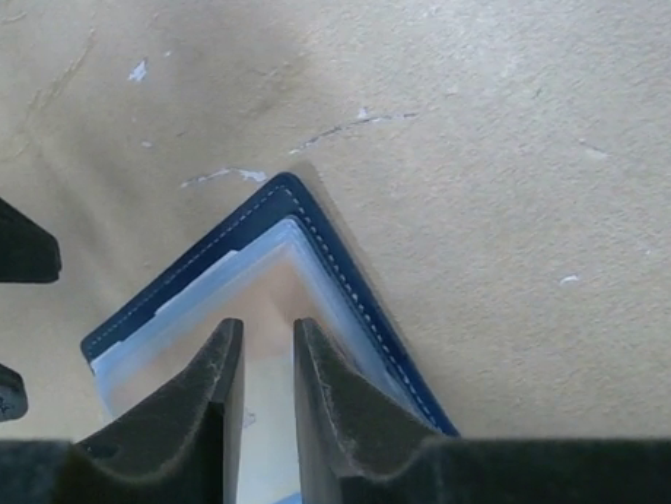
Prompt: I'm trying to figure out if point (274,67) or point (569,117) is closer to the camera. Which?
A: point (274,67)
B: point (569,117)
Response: B

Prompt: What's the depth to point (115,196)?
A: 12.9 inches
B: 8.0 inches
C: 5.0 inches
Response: B

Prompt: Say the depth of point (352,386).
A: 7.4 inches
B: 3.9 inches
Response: B

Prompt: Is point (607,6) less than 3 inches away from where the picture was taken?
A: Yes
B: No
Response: B

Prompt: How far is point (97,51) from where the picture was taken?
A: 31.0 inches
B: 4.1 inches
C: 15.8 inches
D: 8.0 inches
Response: D

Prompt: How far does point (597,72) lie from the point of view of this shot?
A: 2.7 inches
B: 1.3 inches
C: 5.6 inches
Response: C

